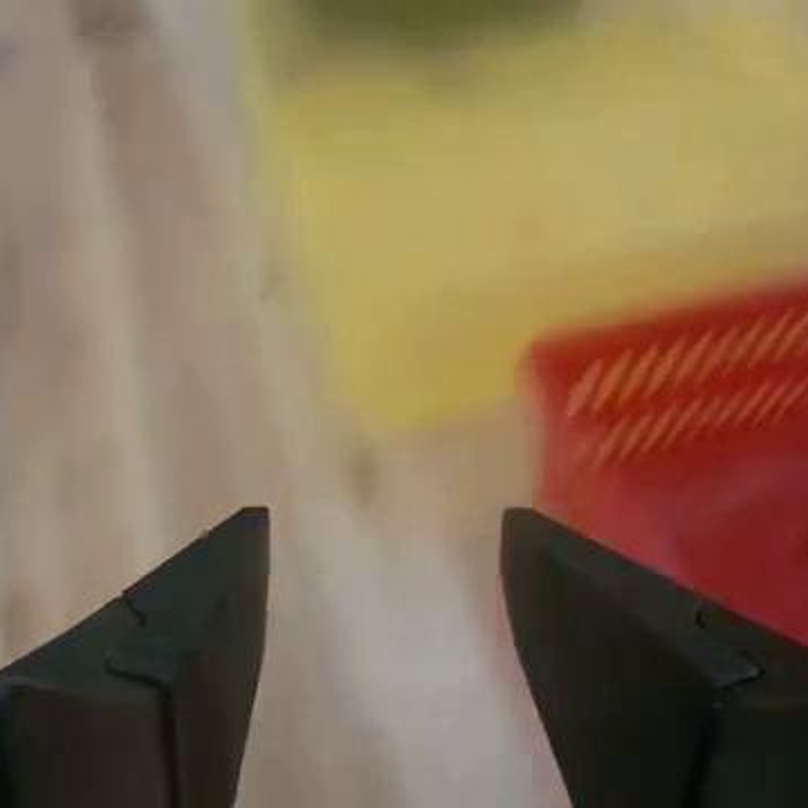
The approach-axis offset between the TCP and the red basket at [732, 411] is 86 millimeters.
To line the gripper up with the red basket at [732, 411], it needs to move 100 millimeters to the right.
